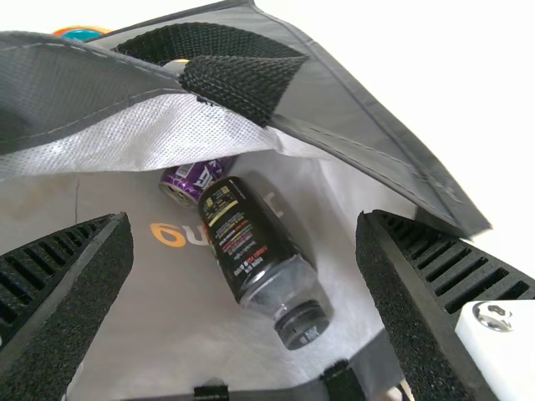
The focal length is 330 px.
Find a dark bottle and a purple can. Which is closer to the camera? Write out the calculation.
Dark bottle: pixel (247, 238), depth ~ 26.9 cm
Purple can: pixel (180, 184), depth ~ 32.8 cm
Compare the depths: 26.9 < 32.8
Closer: dark bottle
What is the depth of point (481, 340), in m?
0.06
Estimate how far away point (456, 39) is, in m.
0.31
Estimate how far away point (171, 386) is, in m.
0.18
